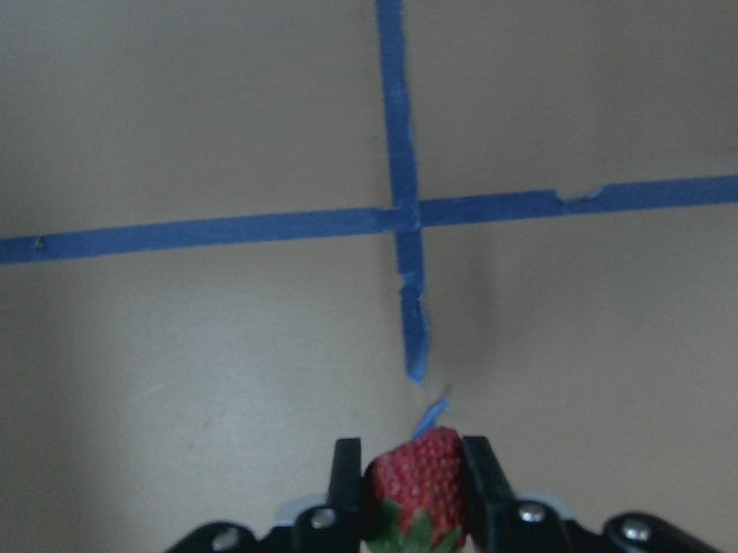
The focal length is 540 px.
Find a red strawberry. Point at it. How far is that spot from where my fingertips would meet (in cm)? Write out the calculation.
Where the fingertips would meet: at (411, 470), depth ≈ 16.0 cm
Red strawberry: at (413, 480), depth ≈ 13.7 cm
Ahead = object depth - fingertip depth = 13.7 - 16.0 = -2.3 cm
Right of the fingertips ≈ -0.1 cm
Down from the fingertips ≈ -0.6 cm
Total distance = √(ahead² + right² + down²) = √((-2.3)² + (-0.1)² + (-0.6)²) = 2.4 cm
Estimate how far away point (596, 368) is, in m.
0.200
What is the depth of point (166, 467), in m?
0.211
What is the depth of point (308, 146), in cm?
19.2
